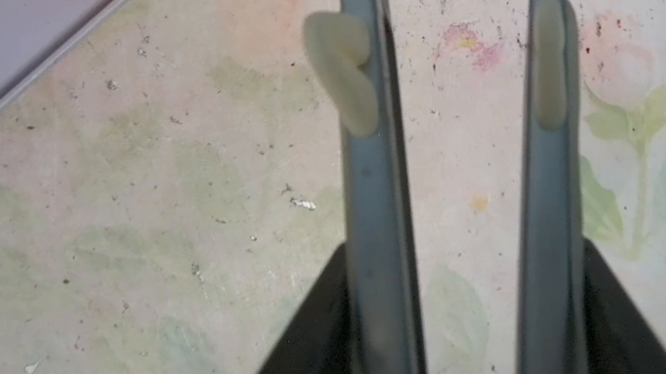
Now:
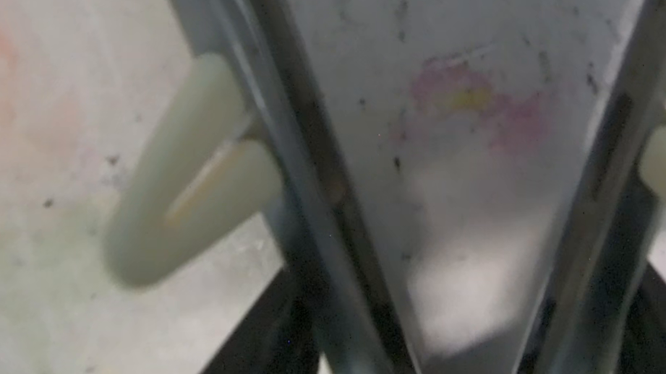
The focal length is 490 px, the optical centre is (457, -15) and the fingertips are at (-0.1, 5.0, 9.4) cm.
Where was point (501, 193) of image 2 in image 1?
[477, 87]
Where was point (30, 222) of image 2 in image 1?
[283, 71]
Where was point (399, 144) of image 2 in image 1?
[436, 58]
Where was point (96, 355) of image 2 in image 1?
[295, 139]
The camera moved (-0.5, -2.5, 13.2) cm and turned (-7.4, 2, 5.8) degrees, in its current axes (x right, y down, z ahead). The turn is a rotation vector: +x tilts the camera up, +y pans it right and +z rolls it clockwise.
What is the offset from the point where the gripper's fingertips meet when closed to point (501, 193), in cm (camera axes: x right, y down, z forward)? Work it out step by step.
In image 1: (477, 87)
Lens distortion: small
Without the rotation = (477, 87) rotated by (7.4, -2, -5.8) degrees = (467, 21)
Parallax in y = 21 - 193 = -172 px
Pixels from centre = 21 - (-15) = 36 px
Depth = (focal length * move down - pixels from centre * move ahead) / parallax = (490 * (-2.5) - 36 * 13.2) / (-172) = (-1225 - 475.2) / (-172) = -1700.2 / (-172) = 9.9 cm
Right of the camera: about 0.9 cm
Down from the camera: about 3.9 cm
From the fingertips = (right, down, depth) - fingertips = (0.9, 3.9, 9.9) - (-0.1, 5.0, 9.4) = (1.0, -1.1, 0.5) cm
Between the fingers? maybe
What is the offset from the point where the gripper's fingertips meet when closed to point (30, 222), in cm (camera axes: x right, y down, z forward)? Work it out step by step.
In image 1: (283, 71)
Lens distortion: small
Without the rotation = (283, 71) rotated by (7.4, -2, -5.8) degrees = (273, 25)
Parallax in x = 273 - 30 = 243 px
Pixels from centre = 273 - 457 = -184 px
Depth = (focal length * move right - pixels from centre * move ahead) / parallax = (490 * (-0.5) - (-184) * 13.2) / 243 = (-245 - (-2428.8)) / 243 = 2183.8 / 243 = 9.0 cm
Right of the camera: about -7.9 cm
Down from the camera: about 4.1 cm
From the fingertips = (right, down, depth) - fingertips = (-7.9, 4.1, 9.0) - (-0.1, 5.0, 9.4) = (-7.8, -0.9, -0.4) cm
Between the fingers? no
